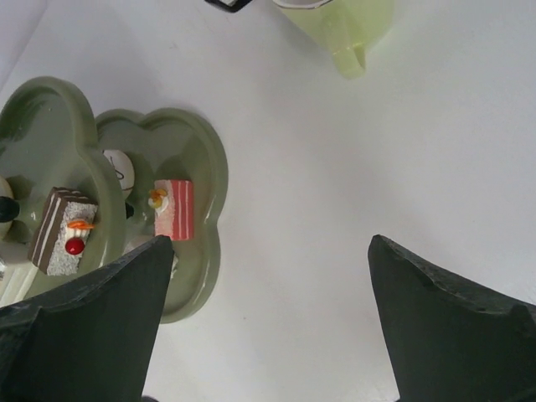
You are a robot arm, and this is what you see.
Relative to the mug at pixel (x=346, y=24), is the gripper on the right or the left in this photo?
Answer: Left
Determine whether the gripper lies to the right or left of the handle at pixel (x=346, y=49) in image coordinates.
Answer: Left
